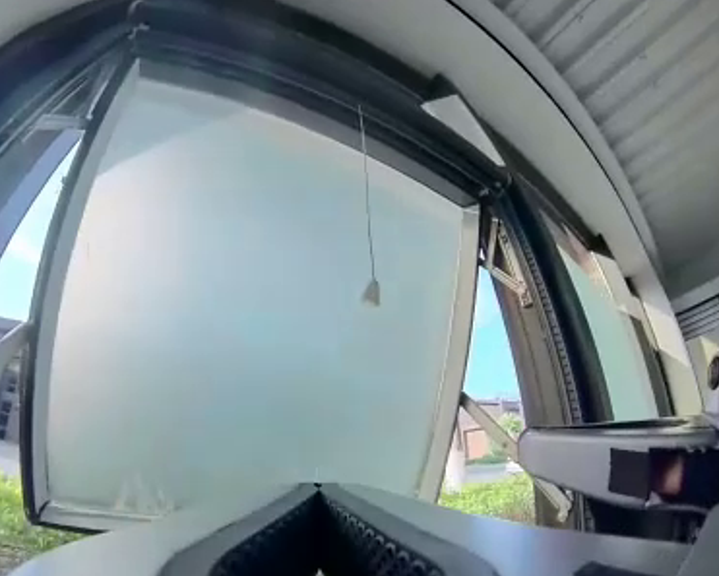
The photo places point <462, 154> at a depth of 62.5 cm.
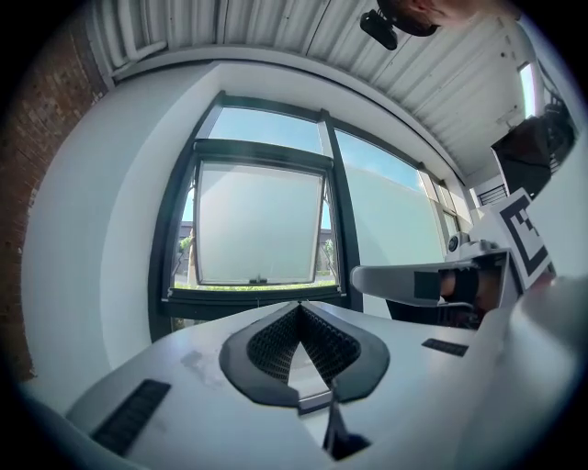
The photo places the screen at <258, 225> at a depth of 84.9 cm.
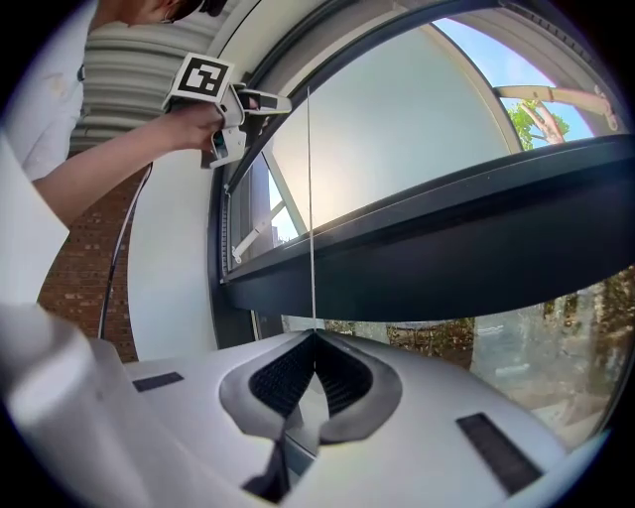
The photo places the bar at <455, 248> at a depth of 7.9 cm.
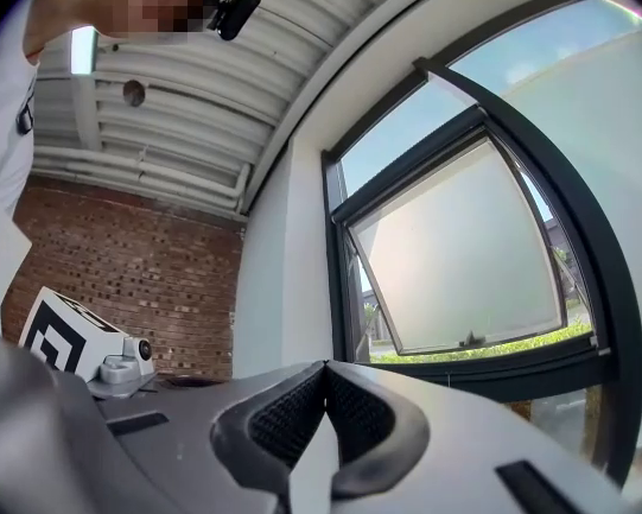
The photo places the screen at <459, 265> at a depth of 62.5 cm.
